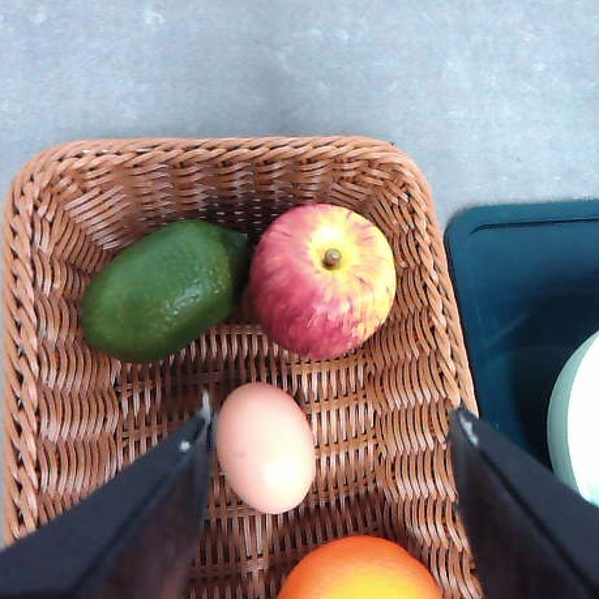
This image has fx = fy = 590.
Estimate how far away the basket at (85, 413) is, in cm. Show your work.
True size ≈ 19.9 cm
Opposite edges: (4, 370), (466, 366)
Size in the image = √((466 - 4)² + (370 - 366)²) = 462 px
Depth = focal length · true size / size in the image = 590 · 19.9 / 462 = 25.4 cm
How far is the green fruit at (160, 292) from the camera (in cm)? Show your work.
True size ≈ 8.6 cm
Opposite edges: (90, 342), (244, 235)
Size in the image = √((244 - 90)² + (342 - 235)²) = 188 px
Depth = focal length · true size / size in the image = 590 · 8.6 / 188 = 27.0 cm
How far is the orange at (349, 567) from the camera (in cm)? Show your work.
True size ≈ 5.6 cm
Opposite edges: (294, 567), (426, 567)
Size in the image = 426 - 294 = 132 px
Depth = focal length · true size / size in the image = 590 · 5.6 / 132 = 25.0 cm
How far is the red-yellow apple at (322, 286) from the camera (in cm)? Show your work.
True size ≈ 7.3 cm
Opposite edges: (322, 204), (322, 358)
Size in the image = 358 - 204 = 154 px
Depth = focal length · true size / size in the image = 590 · 7.3 / 154 = 28.0 cm
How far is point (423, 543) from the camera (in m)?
0.282
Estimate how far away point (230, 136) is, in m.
0.361
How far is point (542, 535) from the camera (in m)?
0.080
